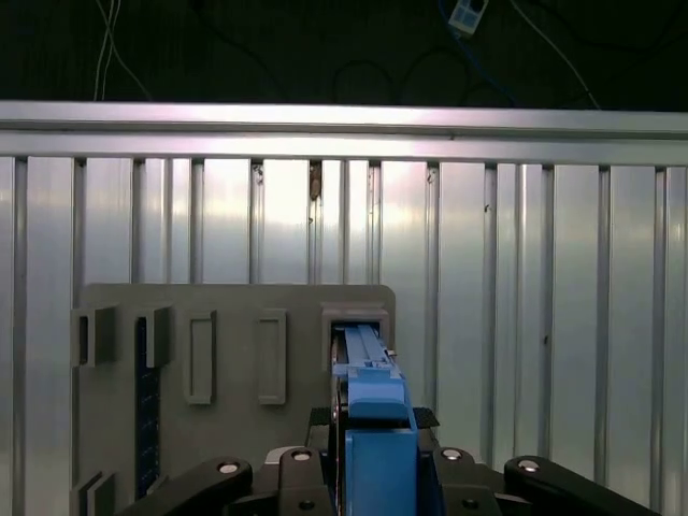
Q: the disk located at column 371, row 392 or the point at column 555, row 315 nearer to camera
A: disk located at column 371, row 392
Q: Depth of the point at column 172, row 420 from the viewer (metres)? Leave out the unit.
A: 0.280
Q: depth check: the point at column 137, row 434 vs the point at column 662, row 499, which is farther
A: point at column 662, row 499
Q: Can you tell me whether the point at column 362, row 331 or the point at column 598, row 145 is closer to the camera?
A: point at column 362, row 331
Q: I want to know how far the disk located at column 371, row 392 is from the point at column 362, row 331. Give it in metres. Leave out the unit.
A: 0.096
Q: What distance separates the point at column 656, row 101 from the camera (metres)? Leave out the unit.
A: 1.142
